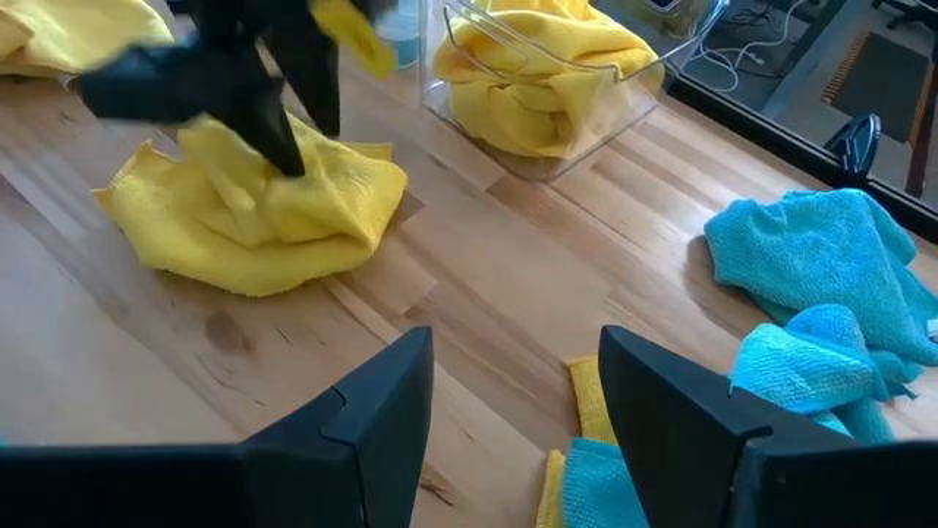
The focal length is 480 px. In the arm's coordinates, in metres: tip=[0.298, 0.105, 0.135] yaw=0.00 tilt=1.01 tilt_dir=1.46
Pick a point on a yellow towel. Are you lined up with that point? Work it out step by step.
Yellow towel: pixel (226, 225)
Spot straight below the gripper: (447, 489)
Gap right in the picture ≈ -0.131 m
Gap up in the picture ≈ 0.123 m
Picture right, in the arm's axes = (cos(yaw), sin(yaw)) = (cos(0.00), sin(0.00)) = (1.000, 0.000)
Picture up, in the arm's axes = (-sin(yaw), cos(yaw)) = (0.000, 1.000)
Move = gap right × picture right + gap up × picture up = -0.131 × (1.000, 0.000) + 0.123 × (0.000, 1.000) = (-0.131, 0.123) m
Target = tip + move = (0.298, 0.105) + (-0.131, 0.123) = (0.167, 0.228) m
Distance to move = √((-0.131)² + 0.123²) = 0.180 m
Lined up (within 0.02 m)? 0.180 ≥ 0.02, so no
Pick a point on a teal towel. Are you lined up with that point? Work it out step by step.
Teal towel: pixel (812, 250)
Spot straight below the gripper: (447, 489)
Gap right in the picture ≈ 0.258 m
Gap up in the picture ≈ 0.165 m
Picture right, in the arm's axes = (cos(yaw), sin(yaw)) = (cos(0.00), sin(0.00)) = (1.000, 0.000)
Picture up, in the arm's axes = (-sin(yaw), cos(yaw)) = (0.000, 1.000)
Move = gap right × picture right + gap up × picture up = 0.258 × (1.000, 0.000) + 0.165 × (0.000, 1.000) = (0.258, 0.165) m
Target = tip + move = (0.298, 0.105) + (0.258, 0.165) = (0.556, 0.270) m
Distance to move = √(0.258² + 0.165²) = 0.306 m
Lined up (within 0.02 m)? 0.306 ≥ 0.02, so no
